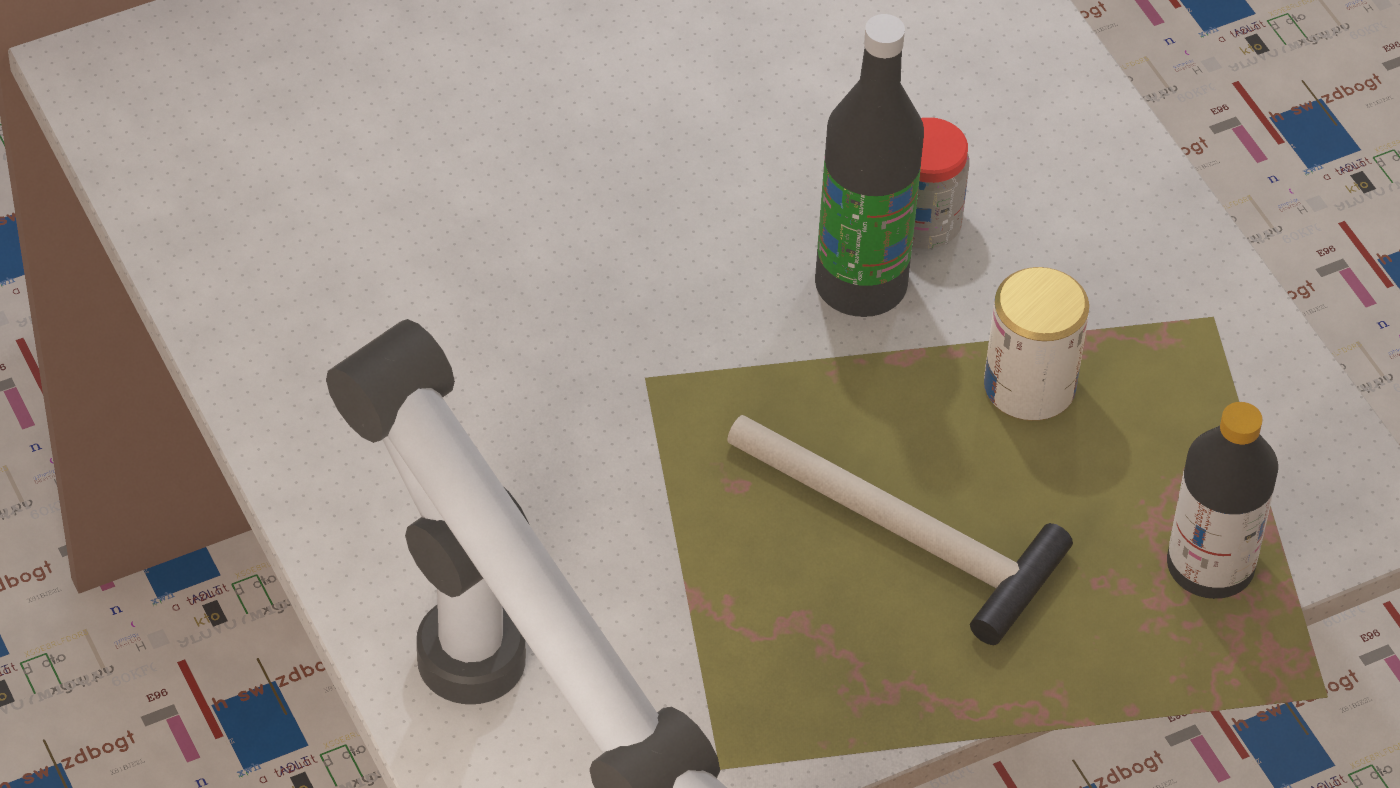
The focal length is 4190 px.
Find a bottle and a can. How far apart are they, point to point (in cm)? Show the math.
Bottle: pixel (1223, 506), depth ~ 313.2 cm
Can: pixel (1036, 343), depth ~ 324.5 cm
Difference in the image plane ~ 18.0 cm
Depth difference = 324.5 - 313.2 = 11.3 cm
Straight-line distance = sqrt(difference in the image plane**2 + depth difference**2) = sqrt(18.0**2 + 11.3**2) = 21.3 cm
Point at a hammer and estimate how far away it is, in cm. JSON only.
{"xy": [918, 528], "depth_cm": 322.9}
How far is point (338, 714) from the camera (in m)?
4.084
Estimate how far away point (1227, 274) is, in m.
3.426
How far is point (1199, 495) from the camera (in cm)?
313.9
